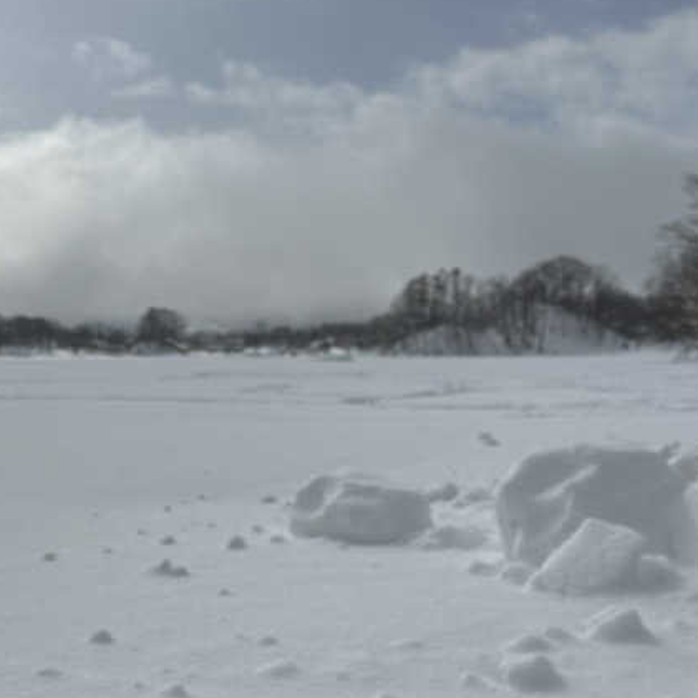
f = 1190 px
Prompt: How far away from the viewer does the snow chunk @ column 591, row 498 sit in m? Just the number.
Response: 3.02

